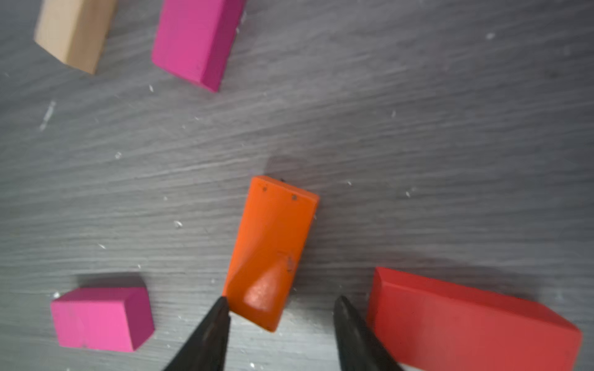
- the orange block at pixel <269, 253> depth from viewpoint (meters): 0.09
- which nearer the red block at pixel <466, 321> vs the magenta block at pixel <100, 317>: red block
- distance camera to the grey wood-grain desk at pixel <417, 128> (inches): 3
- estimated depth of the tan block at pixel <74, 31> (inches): 4
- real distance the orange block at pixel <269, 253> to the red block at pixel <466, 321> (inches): 3
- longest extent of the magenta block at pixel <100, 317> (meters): 0.06
